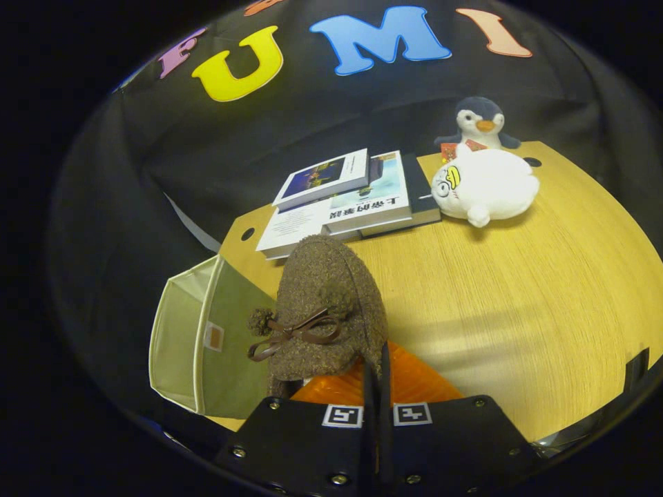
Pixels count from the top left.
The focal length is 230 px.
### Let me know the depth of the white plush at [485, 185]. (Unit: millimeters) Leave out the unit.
282

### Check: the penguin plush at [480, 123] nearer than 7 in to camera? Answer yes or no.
No

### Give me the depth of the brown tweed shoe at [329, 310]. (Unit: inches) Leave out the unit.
5.1

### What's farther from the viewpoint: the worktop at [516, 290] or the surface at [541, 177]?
surface at [541, 177]

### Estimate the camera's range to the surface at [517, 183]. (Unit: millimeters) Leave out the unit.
255

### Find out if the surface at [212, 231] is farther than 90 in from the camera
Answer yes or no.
No

